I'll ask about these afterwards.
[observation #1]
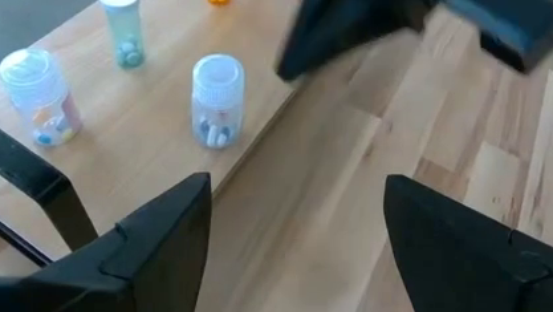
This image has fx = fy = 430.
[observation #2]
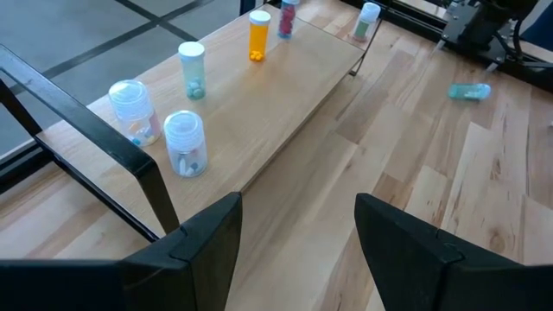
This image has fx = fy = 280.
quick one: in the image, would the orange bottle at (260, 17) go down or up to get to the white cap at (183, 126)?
down
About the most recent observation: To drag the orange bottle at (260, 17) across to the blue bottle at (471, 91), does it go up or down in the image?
down
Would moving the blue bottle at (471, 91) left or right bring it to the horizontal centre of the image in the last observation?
left
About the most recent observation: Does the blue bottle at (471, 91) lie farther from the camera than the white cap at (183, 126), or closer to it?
farther
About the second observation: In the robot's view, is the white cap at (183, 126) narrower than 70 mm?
yes
